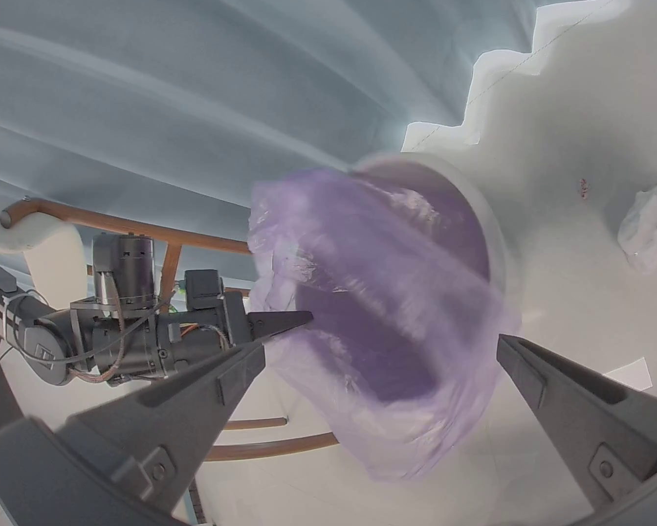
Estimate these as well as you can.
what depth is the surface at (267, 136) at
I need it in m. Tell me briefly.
0.423 metres or so.
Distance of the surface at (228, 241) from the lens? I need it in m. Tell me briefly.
It's roughly 0.526 metres from the lens.
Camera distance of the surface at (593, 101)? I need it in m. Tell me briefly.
The surface at (593, 101) sits about 0.192 metres away.
